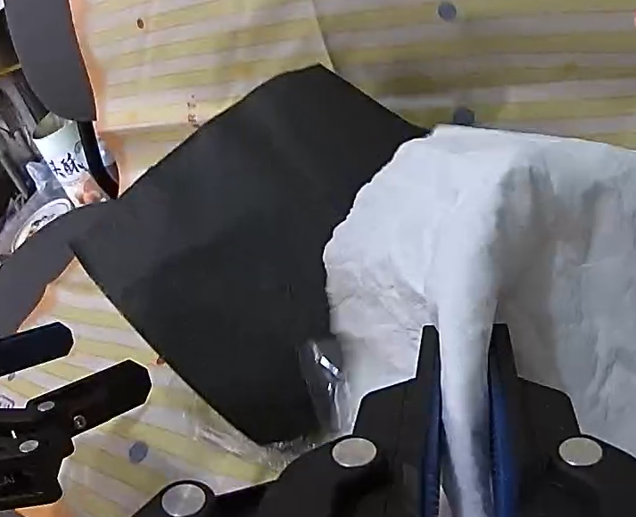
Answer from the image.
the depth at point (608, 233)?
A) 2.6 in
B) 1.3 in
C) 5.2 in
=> C)
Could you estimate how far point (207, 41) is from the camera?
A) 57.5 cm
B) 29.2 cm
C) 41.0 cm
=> C)
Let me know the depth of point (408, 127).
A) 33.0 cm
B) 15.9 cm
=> A)
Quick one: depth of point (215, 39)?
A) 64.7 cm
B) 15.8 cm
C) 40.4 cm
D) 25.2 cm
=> C)
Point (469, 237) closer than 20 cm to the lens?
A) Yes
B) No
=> A)
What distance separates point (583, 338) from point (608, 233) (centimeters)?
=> 3.0 cm.
